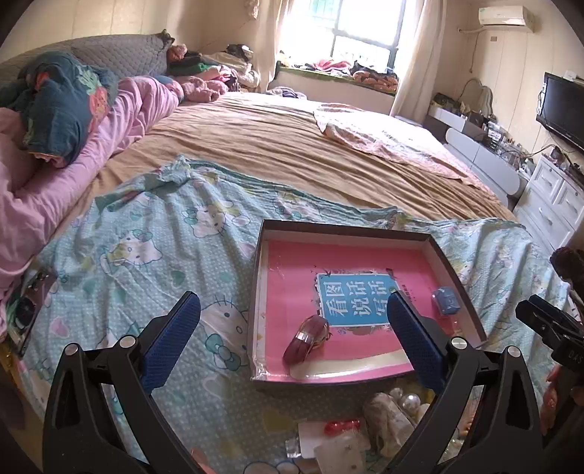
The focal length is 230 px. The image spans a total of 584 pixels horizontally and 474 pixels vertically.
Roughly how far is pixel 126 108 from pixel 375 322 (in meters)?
0.847

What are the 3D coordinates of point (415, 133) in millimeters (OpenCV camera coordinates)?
(791, -660, 1214)

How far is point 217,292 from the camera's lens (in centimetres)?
26.7

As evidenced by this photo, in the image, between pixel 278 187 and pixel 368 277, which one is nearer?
pixel 368 277

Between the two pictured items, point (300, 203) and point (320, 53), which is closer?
point (300, 203)

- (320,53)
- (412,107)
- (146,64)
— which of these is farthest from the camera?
(320,53)

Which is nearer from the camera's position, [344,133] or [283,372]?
[283,372]

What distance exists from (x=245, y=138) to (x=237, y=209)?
15.59 inches

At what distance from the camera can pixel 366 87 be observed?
2.233 meters

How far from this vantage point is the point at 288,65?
2214mm

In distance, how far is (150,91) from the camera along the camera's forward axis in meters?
0.630

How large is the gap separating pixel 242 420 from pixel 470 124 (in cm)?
251.6

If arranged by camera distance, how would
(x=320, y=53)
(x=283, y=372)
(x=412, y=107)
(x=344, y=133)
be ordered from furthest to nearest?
(x=320, y=53) > (x=412, y=107) > (x=344, y=133) > (x=283, y=372)

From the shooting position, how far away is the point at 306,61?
2.310 meters

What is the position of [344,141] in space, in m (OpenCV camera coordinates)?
(0.182, -0.330, 0.738)

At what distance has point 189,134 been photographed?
2.264 feet

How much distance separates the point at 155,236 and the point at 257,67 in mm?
2369

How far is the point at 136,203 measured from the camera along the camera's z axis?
1.211ft

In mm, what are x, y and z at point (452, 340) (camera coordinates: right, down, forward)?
(59, 39, 64)

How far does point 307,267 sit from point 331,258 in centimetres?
4.4

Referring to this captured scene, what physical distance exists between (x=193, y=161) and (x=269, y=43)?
223.2 cm

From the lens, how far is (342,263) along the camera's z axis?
1.104ft

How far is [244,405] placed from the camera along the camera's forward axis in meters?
0.173
